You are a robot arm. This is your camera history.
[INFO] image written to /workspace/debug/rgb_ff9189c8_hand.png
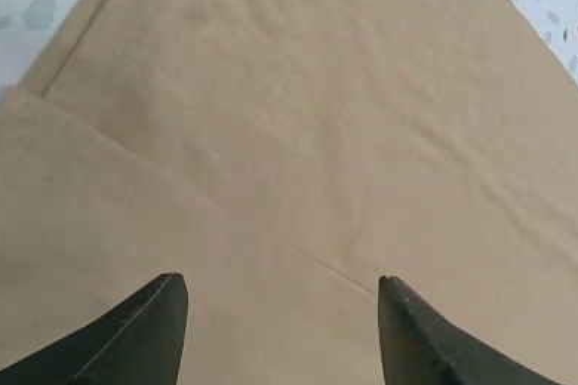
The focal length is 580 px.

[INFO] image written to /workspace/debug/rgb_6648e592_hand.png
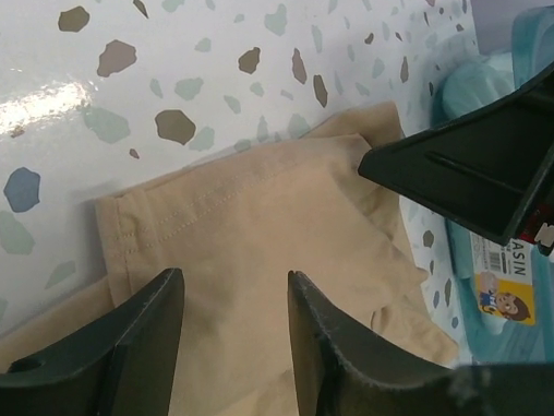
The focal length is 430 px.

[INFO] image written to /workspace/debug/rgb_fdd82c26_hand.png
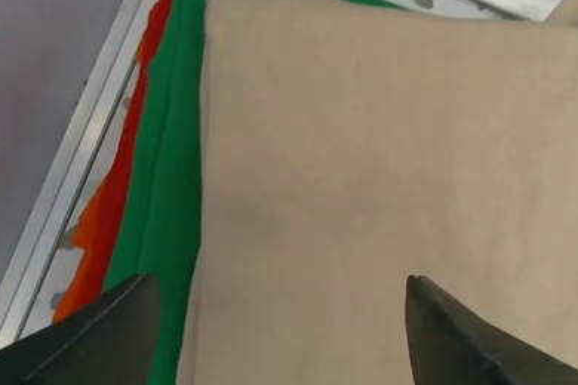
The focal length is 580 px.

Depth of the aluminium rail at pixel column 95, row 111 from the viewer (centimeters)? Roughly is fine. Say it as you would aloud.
Thirty-two centimetres

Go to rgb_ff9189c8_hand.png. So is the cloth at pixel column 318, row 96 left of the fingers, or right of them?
Right

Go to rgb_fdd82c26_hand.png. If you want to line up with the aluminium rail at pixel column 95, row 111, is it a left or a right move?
Left

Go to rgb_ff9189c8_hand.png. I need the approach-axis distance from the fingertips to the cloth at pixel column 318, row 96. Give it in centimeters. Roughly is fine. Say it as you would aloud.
Fifteen centimetres

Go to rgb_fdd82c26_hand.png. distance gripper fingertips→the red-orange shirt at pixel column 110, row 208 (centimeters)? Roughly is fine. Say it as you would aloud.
Fourteen centimetres

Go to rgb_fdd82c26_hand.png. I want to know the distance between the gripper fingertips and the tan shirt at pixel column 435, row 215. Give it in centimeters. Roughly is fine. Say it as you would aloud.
Twelve centimetres

